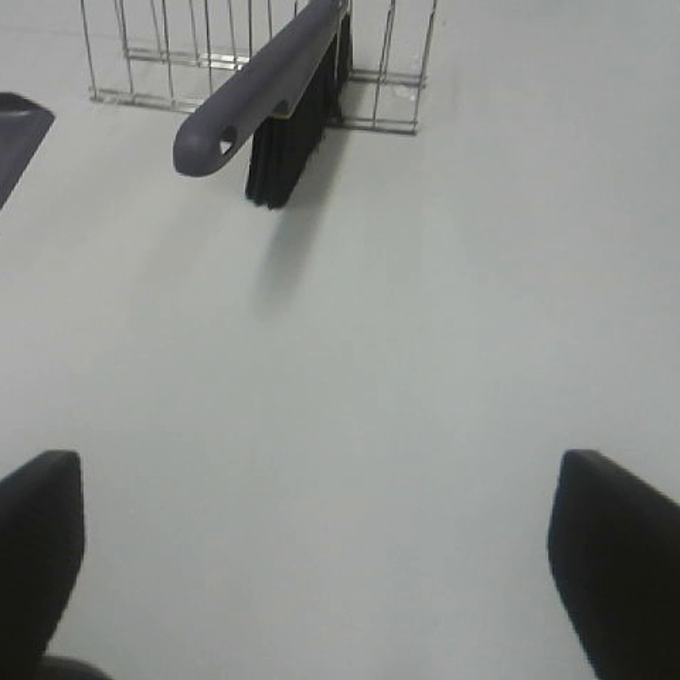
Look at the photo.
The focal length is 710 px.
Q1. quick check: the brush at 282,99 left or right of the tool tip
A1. left

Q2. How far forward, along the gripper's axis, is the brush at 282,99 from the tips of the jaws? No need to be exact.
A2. 40 cm

